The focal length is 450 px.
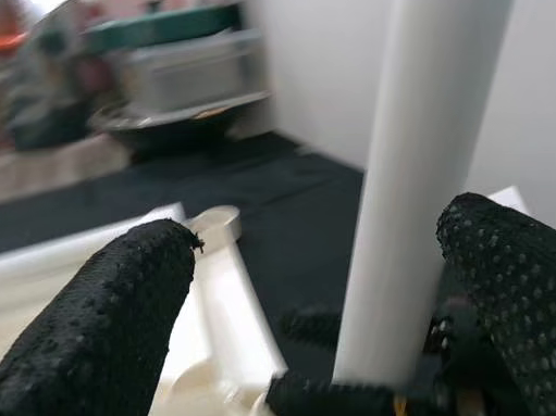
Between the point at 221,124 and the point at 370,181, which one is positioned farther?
the point at 221,124

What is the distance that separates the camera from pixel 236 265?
1.547 feet

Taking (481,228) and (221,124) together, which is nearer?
(481,228)

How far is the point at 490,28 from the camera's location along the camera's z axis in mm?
125

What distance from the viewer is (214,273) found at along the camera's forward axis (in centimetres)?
47.6

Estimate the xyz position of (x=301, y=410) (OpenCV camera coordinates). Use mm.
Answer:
(10, 82, 181)

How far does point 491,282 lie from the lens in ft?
0.265

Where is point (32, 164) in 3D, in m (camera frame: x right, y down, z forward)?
(-0.512, -0.091, 0.933)

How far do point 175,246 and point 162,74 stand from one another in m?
0.796

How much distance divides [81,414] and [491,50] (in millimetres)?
135

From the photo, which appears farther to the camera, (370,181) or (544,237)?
(370,181)

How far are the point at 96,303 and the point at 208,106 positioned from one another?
81.5 cm

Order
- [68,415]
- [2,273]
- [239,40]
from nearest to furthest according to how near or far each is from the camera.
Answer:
[68,415] → [2,273] → [239,40]

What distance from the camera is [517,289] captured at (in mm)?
76

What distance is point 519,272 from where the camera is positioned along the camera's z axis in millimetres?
74

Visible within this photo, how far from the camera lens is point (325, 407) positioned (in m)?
0.179

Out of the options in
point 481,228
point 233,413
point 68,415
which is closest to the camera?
point 68,415

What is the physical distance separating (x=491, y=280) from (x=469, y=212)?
0.018 metres

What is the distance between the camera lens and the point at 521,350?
74 millimetres

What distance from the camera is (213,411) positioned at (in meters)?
0.315

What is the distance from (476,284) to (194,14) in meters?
0.842

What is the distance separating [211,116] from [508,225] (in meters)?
0.793

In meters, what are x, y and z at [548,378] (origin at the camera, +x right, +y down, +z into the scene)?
(0.043, 0.027, 0.068)
